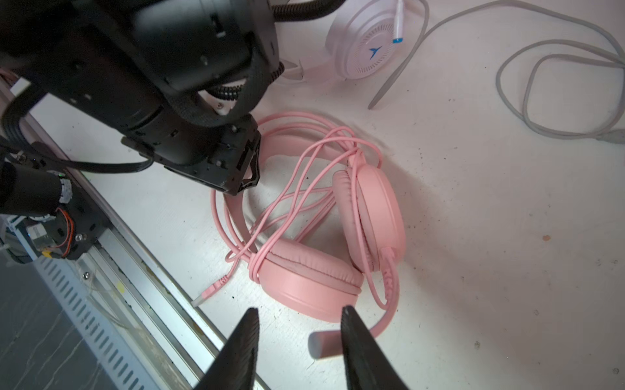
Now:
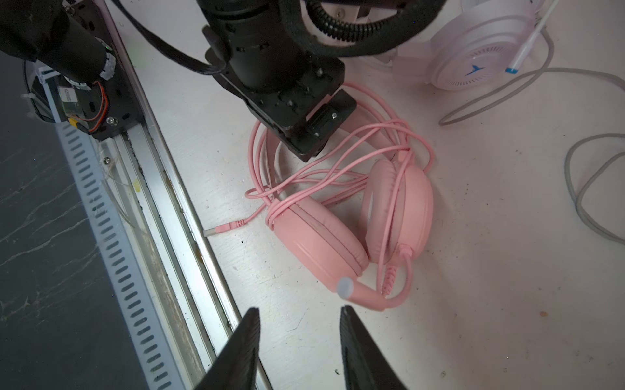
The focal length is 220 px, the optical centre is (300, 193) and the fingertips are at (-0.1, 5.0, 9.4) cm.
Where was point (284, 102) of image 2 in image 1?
[214, 164]
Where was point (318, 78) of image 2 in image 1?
[235, 133]
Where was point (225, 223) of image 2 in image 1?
[210, 285]
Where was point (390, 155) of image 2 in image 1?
[345, 161]
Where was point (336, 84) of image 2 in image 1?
[250, 131]
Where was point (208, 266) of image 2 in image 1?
[209, 336]
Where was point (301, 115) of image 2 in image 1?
[231, 168]
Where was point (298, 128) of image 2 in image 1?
[230, 180]
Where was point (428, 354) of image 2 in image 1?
[453, 330]
